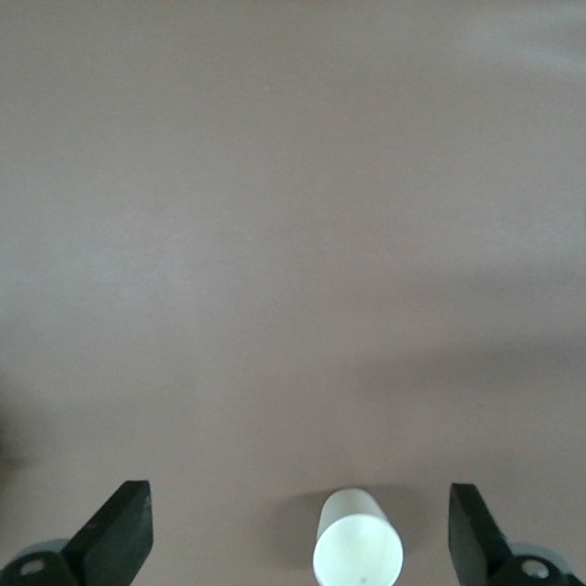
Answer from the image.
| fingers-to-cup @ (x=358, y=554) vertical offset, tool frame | Down 6.4 in. |
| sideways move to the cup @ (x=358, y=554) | Right 1.3 in. |
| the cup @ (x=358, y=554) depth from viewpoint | 17.0 in. |
